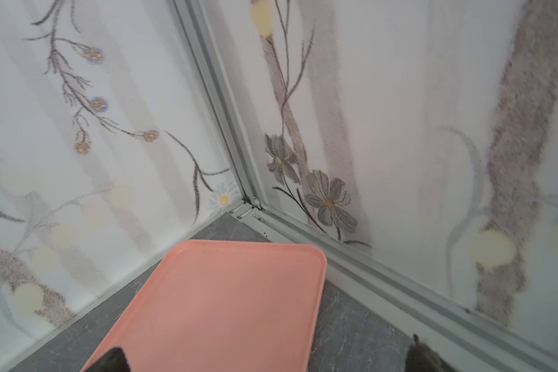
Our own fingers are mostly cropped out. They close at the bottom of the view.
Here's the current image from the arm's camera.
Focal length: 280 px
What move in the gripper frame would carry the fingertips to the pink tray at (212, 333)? 2.5 in left; 7.8 in down; 7.0 in forward
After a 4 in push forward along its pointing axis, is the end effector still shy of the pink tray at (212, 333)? Yep
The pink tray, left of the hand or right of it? Left
